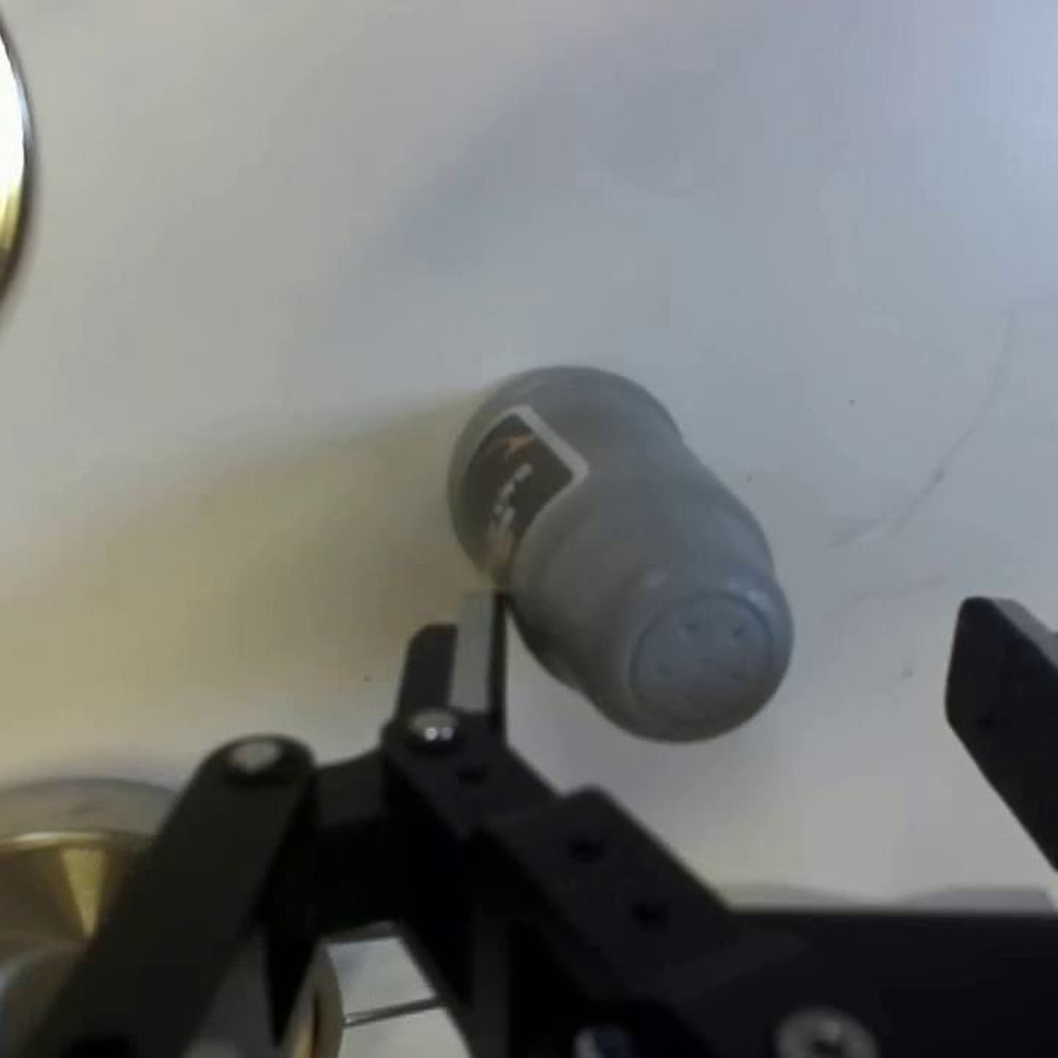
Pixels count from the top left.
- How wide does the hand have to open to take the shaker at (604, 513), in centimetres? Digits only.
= 3
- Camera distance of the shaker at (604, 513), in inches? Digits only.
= 6
